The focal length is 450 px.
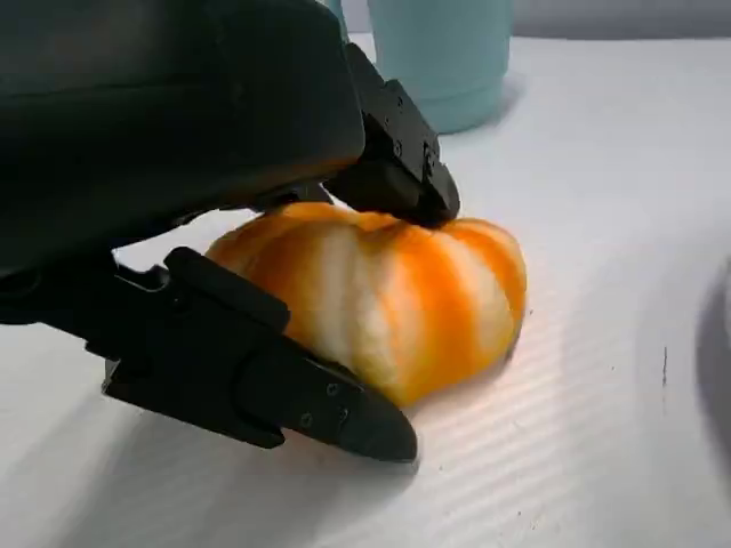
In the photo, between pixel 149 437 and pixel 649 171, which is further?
pixel 649 171

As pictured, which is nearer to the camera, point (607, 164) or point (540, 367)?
point (540, 367)

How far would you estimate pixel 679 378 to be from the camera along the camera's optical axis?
0.446 ft

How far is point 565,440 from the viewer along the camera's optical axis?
0.128 m

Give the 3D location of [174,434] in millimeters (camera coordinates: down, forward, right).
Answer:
(54, 152, -67)

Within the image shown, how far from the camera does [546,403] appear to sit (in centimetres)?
13.7

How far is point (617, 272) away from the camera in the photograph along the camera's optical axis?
170 mm

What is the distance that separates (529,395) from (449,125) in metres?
0.186

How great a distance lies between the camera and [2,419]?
0.169m

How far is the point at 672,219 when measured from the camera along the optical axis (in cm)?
18.5

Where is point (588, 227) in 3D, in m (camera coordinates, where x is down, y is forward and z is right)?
(-0.021, 0.191, 0.092)

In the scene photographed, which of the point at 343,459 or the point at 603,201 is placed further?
the point at 603,201

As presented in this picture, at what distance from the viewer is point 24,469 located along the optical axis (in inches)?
5.96

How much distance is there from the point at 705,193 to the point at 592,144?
0.203ft

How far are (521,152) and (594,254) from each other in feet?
0.284

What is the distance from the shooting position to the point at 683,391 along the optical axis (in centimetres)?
13.3

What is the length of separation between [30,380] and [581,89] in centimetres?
33.6

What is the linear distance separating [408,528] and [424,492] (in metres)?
0.010

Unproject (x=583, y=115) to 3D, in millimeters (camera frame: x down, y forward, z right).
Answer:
(-94, 260, 123)

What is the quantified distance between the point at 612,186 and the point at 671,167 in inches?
1.25

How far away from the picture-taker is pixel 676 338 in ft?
0.479
